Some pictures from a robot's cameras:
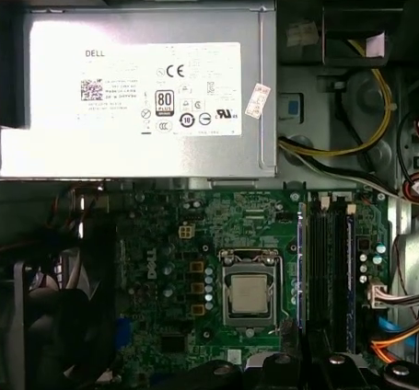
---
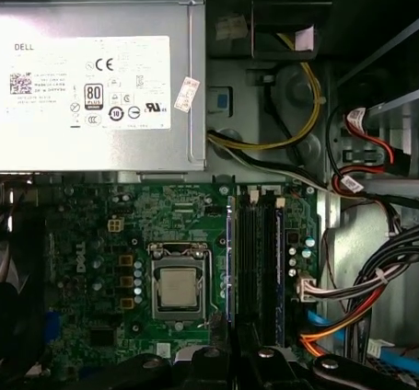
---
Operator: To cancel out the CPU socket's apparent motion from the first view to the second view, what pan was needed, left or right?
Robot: Left.
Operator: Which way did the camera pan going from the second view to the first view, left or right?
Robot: Left.
